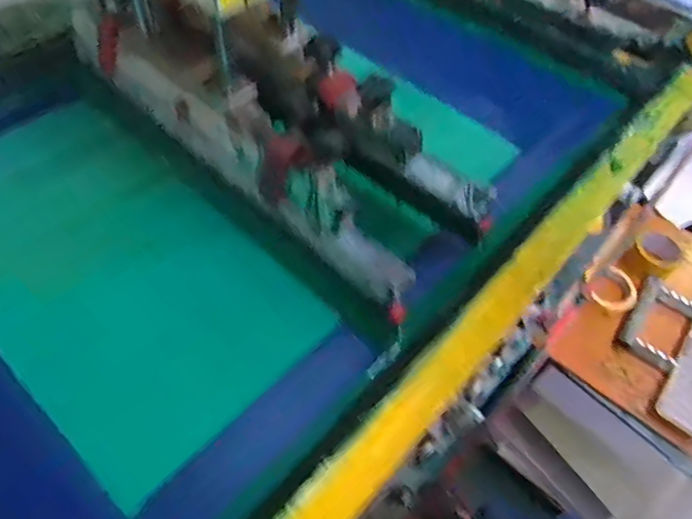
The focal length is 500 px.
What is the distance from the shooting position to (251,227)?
0.583 m

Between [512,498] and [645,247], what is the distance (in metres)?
0.713

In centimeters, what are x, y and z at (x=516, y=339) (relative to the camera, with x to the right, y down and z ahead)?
(26.0, 12.2, 76.1)

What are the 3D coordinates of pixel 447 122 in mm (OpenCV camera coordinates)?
(154, -207, 754)

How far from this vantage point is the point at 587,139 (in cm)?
77.1

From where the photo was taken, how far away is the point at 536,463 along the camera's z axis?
49.35 inches

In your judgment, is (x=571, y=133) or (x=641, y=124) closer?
(x=641, y=124)

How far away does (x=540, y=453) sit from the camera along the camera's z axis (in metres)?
1.249

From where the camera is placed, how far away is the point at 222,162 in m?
0.580

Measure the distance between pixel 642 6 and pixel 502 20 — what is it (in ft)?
1.745

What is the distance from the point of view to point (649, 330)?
0.912 meters

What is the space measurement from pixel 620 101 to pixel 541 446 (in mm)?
863

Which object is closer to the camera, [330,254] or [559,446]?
[330,254]

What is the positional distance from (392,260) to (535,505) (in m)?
1.070

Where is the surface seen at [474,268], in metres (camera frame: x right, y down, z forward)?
(0.151, 0.011, 0.590)

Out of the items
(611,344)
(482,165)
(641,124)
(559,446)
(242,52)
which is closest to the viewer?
(242,52)

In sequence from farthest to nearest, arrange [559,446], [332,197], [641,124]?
[559,446] > [641,124] > [332,197]

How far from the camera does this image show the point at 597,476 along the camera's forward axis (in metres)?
1.228

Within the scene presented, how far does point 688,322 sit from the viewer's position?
35.97 inches

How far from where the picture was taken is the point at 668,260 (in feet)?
3.223

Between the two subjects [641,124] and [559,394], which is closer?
[641,124]

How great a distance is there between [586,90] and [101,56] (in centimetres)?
71.1

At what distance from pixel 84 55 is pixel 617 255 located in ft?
3.185
